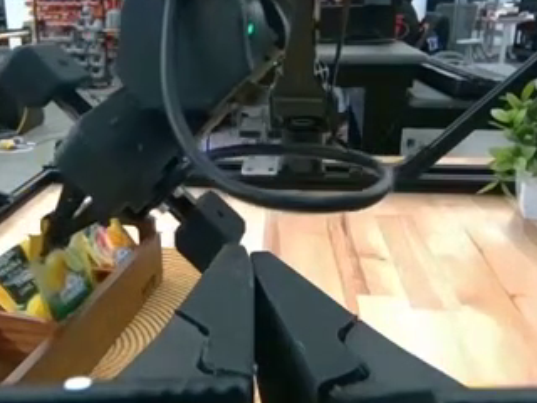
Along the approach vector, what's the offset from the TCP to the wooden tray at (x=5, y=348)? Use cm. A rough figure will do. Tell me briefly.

21 cm in the pointing direction.

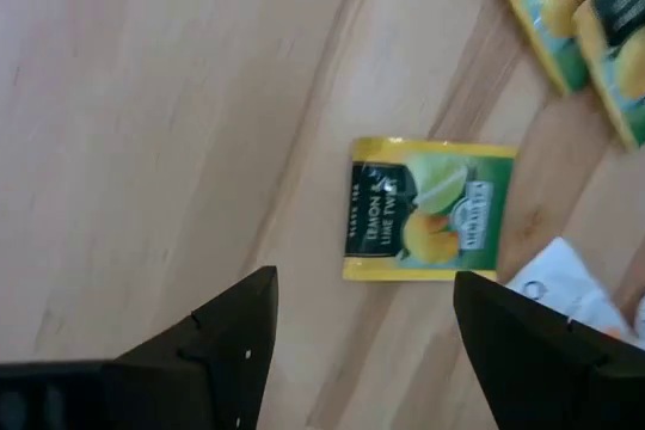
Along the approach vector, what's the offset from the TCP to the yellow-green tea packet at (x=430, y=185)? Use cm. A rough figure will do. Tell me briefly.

8 cm in the pointing direction.

